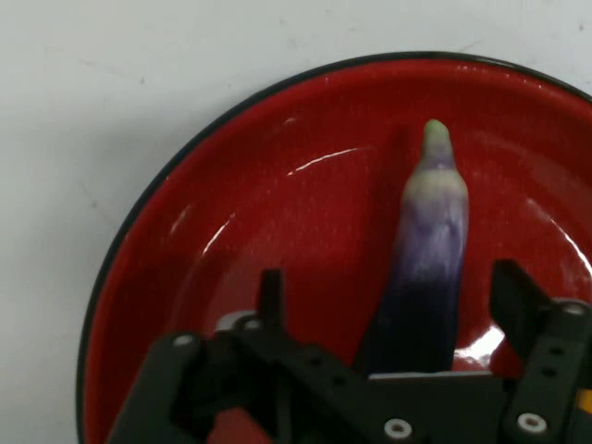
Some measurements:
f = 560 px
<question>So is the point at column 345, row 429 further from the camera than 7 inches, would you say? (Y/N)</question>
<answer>N</answer>
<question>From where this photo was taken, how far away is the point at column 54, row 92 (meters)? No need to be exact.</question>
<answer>0.24 meters</answer>
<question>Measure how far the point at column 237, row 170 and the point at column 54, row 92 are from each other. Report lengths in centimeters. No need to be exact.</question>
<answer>9 centimeters</answer>
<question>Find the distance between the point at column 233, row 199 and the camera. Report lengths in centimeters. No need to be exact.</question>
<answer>22 centimeters</answer>
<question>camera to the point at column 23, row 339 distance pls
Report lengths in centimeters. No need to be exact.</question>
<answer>24 centimeters</answer>
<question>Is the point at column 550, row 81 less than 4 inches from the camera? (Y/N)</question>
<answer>N</answer>
